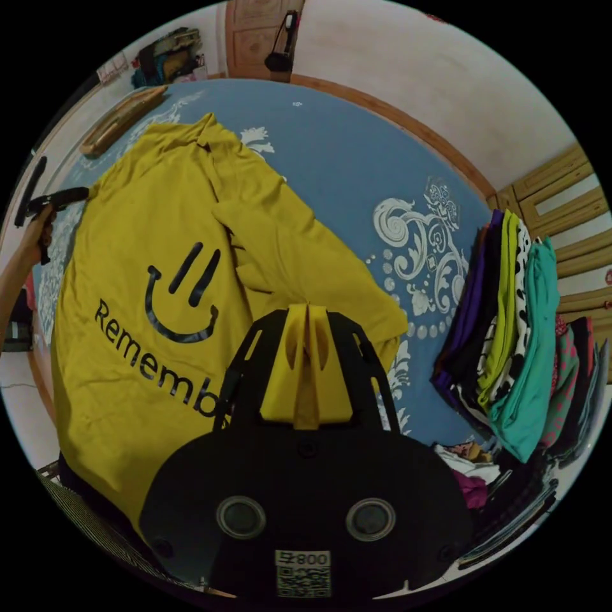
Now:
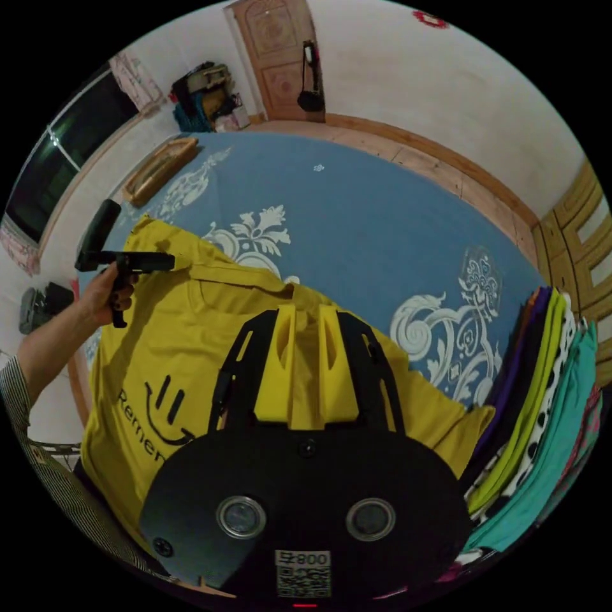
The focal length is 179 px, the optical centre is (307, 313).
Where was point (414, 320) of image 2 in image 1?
[391, 215]
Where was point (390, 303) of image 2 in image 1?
[370, 200]
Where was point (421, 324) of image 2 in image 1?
[398, 220]
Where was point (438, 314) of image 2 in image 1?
[410, 215]
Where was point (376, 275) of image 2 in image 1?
[355, 179]
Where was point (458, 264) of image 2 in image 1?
[423, 184]
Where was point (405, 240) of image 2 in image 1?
[377, 159]
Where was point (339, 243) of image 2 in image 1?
[320, 155]
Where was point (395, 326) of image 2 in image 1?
[377, 217]
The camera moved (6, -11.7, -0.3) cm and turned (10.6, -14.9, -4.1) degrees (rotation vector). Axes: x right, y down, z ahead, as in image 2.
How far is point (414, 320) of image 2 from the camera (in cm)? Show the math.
In image 1: (391, 215)
Lens distortion: too large to triangulate
Estimated depth ≈ 24.2 cm
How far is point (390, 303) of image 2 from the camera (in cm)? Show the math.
In image 1: (370, 200)
Lens distortion: too large to triangulate
Estimated depth ≈ 25.3 cm
